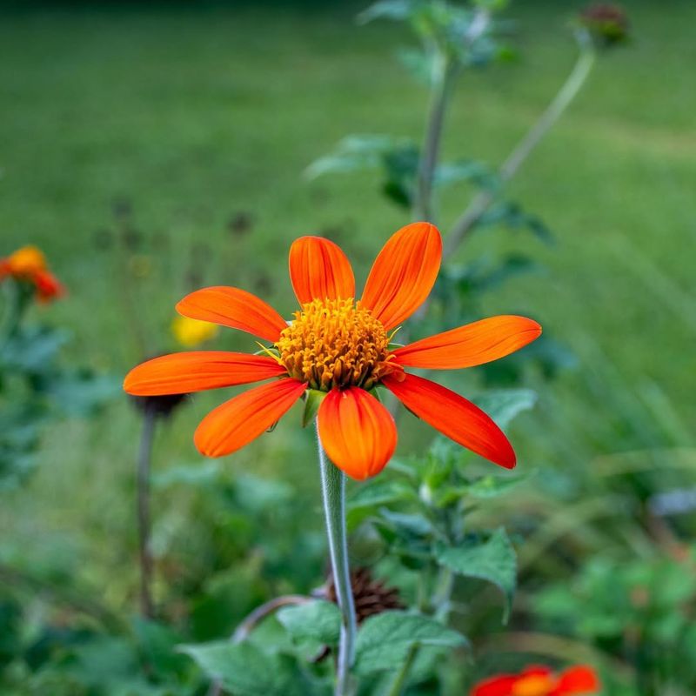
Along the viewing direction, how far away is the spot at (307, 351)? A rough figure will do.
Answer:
Approx. 27 centimetres
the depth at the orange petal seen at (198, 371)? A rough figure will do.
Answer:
Approx. 26 centimetres
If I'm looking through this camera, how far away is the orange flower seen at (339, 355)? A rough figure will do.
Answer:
Approx. 27 centimetres
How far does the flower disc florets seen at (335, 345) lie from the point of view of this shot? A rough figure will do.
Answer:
Approx. 27 centimetres
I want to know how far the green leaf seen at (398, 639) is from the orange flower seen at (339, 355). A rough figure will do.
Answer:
Approx. 5 centimetres
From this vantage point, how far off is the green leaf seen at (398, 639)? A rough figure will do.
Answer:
Approx. 28 centimetres
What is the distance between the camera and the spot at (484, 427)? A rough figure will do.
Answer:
Approx. 25 centimetres
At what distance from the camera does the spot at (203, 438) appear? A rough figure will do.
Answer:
Approx. 24 centimetres
